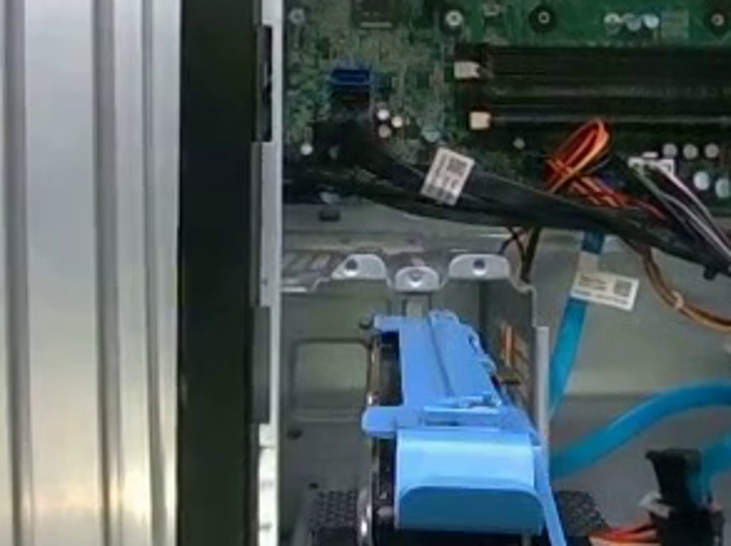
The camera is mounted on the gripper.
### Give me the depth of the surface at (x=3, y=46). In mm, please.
429 mm

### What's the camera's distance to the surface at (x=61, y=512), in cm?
45.1 cm

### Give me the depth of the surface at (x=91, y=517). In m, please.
0.450 m

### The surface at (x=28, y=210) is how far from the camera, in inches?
17.2 in

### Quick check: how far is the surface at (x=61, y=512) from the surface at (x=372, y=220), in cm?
18.8 cm

